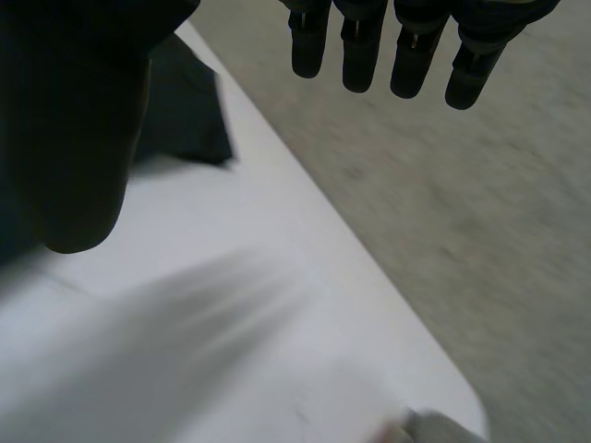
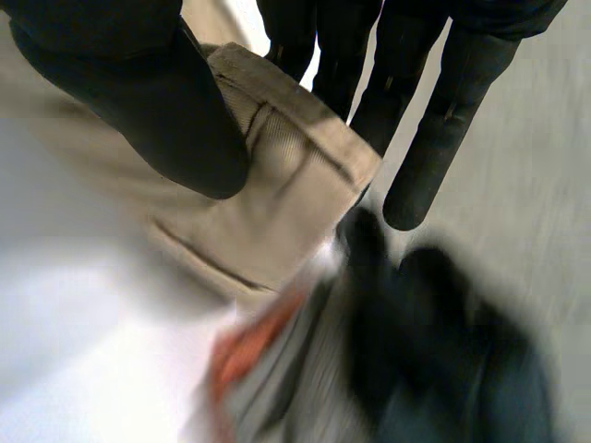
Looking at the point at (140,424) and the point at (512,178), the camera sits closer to the point at (140,424).
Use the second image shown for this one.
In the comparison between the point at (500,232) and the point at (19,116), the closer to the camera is the point at (19,116).
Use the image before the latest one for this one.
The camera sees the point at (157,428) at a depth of twenty-two centimetres.
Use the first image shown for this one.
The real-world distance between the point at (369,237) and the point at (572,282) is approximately thirty-one centimetres.
